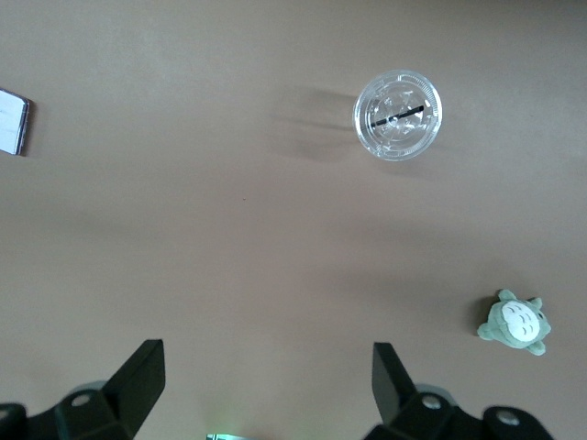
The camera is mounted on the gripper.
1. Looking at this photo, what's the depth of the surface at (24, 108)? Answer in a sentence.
The surface at (24, 108) is at a depth of 51.5 cm.
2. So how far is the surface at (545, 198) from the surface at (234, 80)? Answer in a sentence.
Going straight from the surface at (545, 198) to the surface at (234, 80) covers 52.2 cm.
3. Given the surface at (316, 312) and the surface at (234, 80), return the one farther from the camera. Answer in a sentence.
Ranking the surface at (316, 312) and the surface at (234, 80) by depth, the farther comes out as the surface at (316, 312).
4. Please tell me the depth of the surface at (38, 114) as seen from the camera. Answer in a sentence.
Relative to the camera, the surface at (38, 114) sits at a depth of 53.0 cm.
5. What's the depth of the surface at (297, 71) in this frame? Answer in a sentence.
The image puts the surface at (297, 71) at a depth of 51.8 cm.
